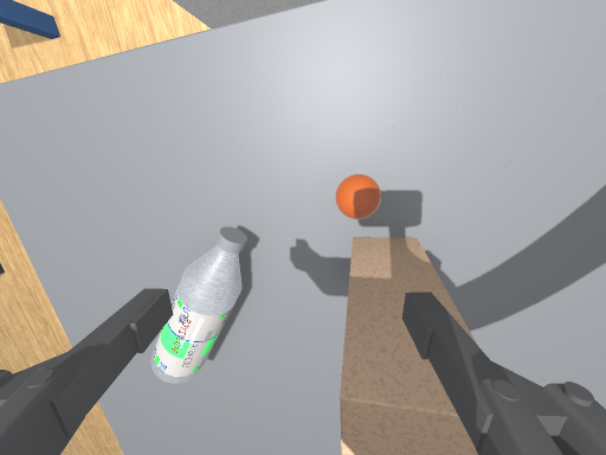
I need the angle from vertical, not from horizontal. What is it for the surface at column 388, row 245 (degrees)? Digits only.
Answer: 0
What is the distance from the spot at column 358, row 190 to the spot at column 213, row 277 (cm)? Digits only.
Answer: 17.1
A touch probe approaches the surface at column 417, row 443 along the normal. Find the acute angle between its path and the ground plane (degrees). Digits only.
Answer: 90
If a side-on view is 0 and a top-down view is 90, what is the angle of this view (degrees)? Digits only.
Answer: 68
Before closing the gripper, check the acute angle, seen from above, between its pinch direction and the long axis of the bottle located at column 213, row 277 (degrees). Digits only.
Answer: 62
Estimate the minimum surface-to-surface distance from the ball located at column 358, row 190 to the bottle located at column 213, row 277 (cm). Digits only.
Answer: 10.3
